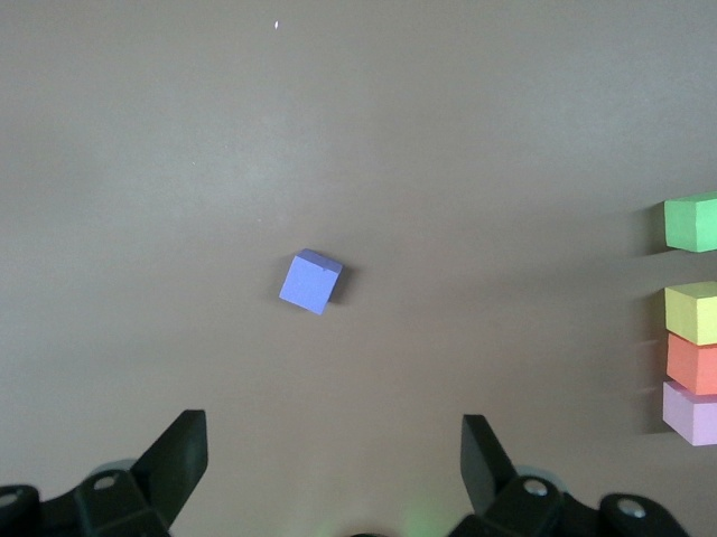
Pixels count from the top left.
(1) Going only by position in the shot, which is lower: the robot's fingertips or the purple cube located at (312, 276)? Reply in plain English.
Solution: In the shot, the robot's fingertips appear lower than the purple cube located at (312, 276).
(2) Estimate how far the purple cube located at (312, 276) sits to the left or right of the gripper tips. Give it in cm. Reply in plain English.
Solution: Seen from the wrist camera, the purple cube located at (312, 276) is offset from the fingertips by 5.3 centimeters left.
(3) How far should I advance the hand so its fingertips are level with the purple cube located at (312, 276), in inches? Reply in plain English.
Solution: Counting only the direction the gripper points, the purple cube located at (312, 276) is ahead of the jaw tips by 15.1 inches.
